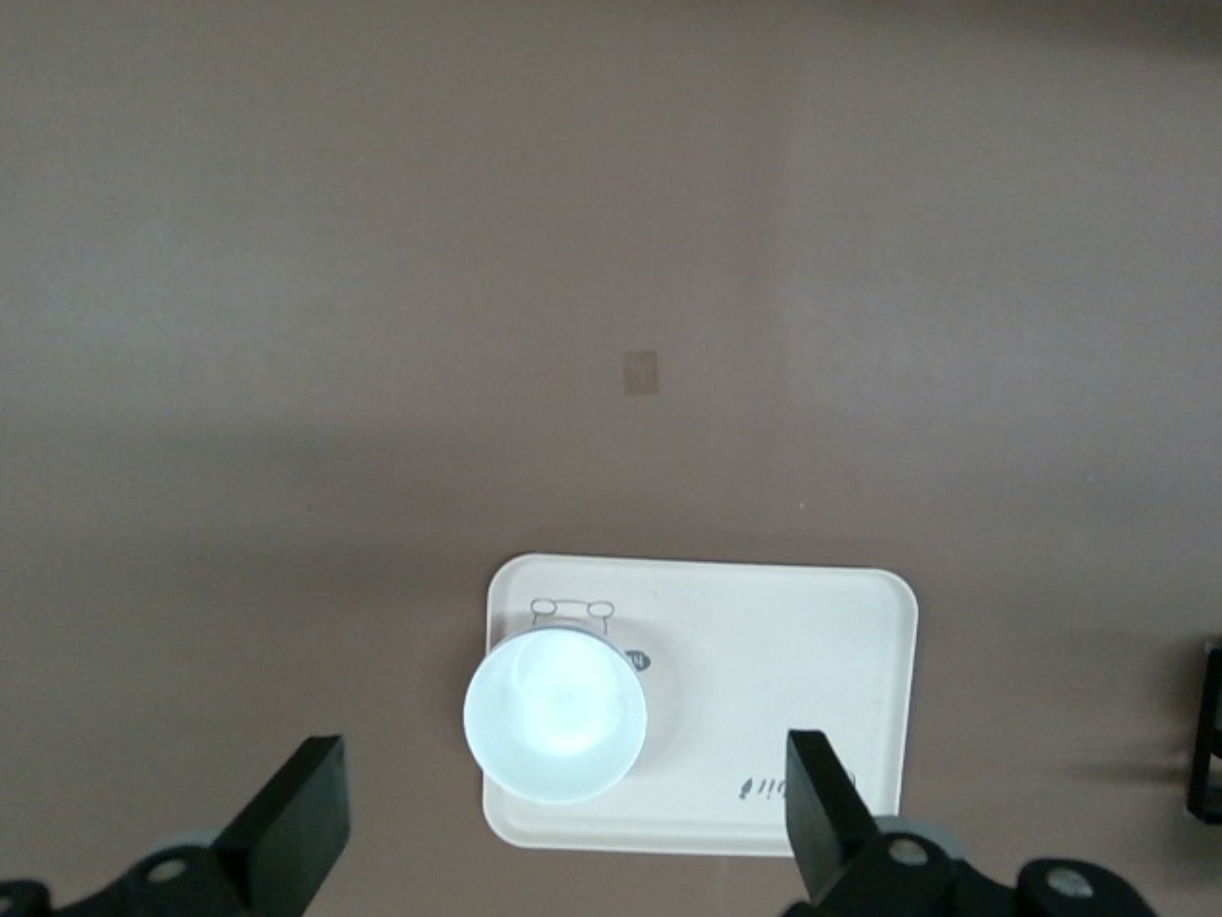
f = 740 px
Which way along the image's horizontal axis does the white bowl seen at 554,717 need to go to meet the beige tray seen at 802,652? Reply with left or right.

right

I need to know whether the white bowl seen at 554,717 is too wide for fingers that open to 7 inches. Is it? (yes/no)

No.

